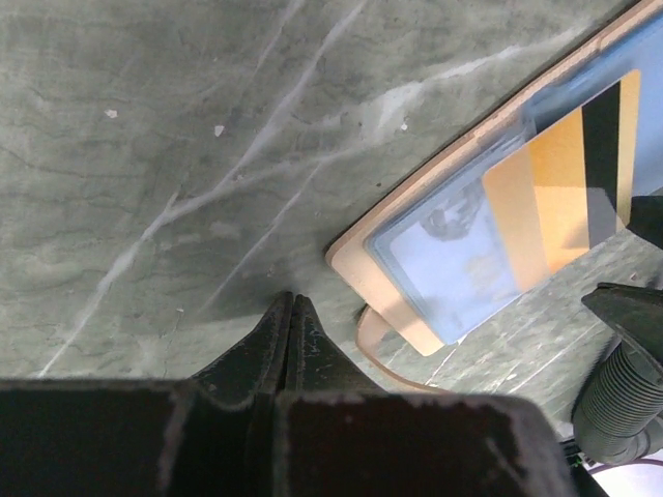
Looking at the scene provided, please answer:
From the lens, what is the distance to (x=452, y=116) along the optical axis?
5.19 inches

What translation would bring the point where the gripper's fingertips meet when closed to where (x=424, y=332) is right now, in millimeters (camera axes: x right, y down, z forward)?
(52, 18, 45)

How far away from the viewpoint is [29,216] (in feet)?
0.32

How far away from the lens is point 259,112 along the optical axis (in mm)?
105

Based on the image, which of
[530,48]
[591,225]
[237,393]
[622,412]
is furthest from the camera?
[622,412]

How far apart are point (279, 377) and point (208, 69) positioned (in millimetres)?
65

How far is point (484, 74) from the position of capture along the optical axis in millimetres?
127

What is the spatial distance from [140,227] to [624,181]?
177 millimetres

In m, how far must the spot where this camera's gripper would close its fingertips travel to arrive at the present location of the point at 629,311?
0.12

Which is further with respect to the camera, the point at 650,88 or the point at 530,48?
the point at 650,88

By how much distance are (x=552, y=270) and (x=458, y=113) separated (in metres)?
0.10

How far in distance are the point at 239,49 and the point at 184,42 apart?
1.1cm

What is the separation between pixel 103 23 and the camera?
8.0 centimetres

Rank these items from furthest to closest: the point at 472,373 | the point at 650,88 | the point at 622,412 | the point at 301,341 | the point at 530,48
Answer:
1. the point at 622,412
2. the point at 472,373
3. the point at 650,88
4. the point at 530,48
5. the point at 301,341

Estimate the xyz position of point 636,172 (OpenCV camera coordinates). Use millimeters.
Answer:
(119, -30, 178)

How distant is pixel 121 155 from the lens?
0.318ft

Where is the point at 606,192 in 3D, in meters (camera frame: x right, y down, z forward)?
(0.107, -0.022, 0.177)

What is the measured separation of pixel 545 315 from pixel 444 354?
6.9cm

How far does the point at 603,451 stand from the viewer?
406mm

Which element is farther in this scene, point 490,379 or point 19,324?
point 490,379

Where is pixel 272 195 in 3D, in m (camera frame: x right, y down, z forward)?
(-0.016, -0.014, 0.121)

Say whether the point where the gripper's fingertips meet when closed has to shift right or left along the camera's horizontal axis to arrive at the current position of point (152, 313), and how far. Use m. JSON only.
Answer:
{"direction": "left", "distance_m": 0.040}

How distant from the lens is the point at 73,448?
3.0 cm

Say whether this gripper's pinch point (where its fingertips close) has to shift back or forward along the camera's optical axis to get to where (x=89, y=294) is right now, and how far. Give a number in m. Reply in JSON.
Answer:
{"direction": "back", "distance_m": 0.033}

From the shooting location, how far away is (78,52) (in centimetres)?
8.1

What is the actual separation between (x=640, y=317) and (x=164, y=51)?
6.75 inches
